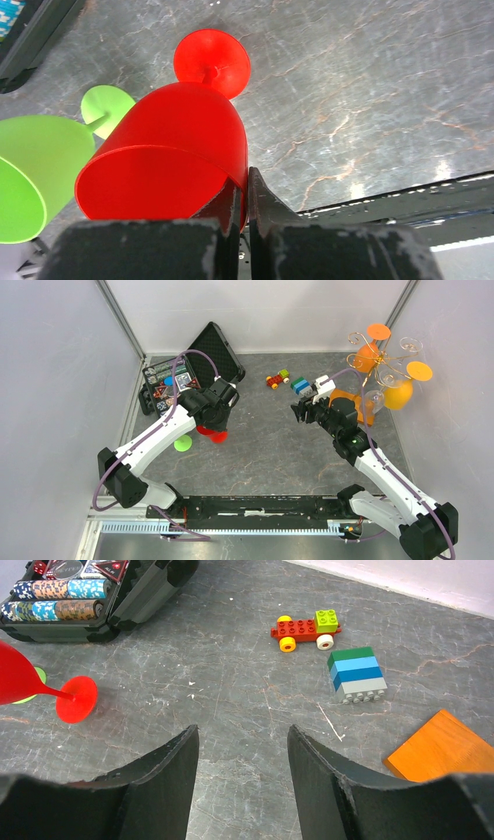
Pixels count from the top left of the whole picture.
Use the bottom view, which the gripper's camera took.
the toy brick car seen at <302, 628> offset left or right (m; count right as positive)	+0.098
the toy brick car seen at <302, 628> depth (from camera) (m)	0.423
